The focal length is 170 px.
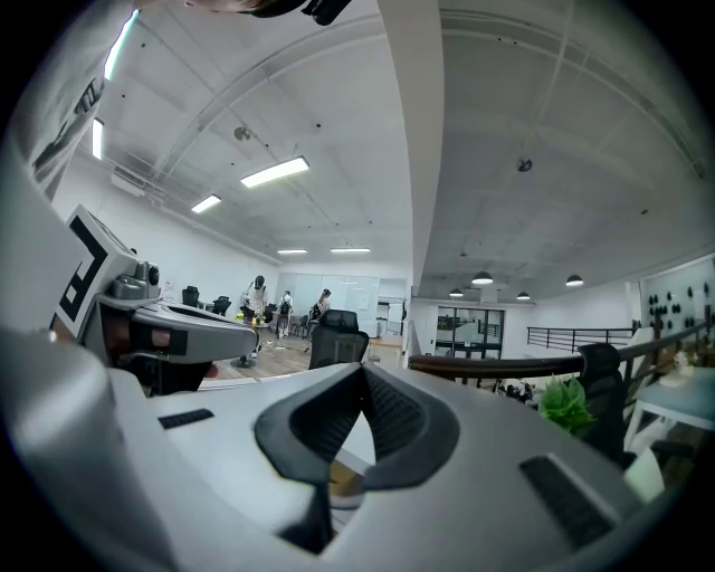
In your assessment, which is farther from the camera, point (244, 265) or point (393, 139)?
point (244, 265)

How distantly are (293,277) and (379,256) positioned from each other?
10.029 feet

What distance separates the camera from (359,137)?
208.5 centimetres

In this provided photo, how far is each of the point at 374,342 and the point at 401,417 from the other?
8.489 ft

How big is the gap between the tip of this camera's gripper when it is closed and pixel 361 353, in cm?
138.8

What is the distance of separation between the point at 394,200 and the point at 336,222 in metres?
1.807

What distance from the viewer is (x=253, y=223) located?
4677 mm

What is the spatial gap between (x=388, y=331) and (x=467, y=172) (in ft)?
14.587

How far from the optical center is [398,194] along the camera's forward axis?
3260 millimetres

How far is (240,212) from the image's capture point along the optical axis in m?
4.046

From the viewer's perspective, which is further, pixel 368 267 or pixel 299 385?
pixel 368 267

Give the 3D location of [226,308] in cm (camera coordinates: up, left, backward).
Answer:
(-80.6, 383.6, -394.5)

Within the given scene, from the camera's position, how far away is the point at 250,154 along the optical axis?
227.3 cm

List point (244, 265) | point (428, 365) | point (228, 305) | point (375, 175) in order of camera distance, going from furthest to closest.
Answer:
point (244, 265), point (228, 305), point (375, 175), point (428, 365)

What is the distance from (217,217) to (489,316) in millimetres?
9746

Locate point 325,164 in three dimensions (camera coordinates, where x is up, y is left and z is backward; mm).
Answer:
(2055, 670, -2634)

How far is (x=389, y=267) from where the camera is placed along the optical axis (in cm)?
544.6

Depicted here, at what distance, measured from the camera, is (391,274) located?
5.378 metres

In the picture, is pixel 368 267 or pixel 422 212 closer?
pixel 422 212

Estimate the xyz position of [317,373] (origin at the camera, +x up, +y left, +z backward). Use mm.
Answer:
(-54, 26, -88)

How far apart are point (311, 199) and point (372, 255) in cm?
273.0

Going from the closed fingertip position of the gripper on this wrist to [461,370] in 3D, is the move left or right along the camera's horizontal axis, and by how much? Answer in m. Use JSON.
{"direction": "right", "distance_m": 0.419}

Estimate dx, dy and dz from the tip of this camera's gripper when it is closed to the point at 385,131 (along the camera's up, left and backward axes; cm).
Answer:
(217.6, -32.9, -183.2)

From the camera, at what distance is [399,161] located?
2456 mm

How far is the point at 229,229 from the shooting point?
168.40 inches

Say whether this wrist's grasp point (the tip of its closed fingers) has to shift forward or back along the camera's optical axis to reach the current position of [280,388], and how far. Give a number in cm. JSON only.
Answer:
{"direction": "back", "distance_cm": 3.9}

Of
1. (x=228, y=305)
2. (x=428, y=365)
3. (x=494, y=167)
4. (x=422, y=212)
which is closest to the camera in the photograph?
(x=428, y=365)
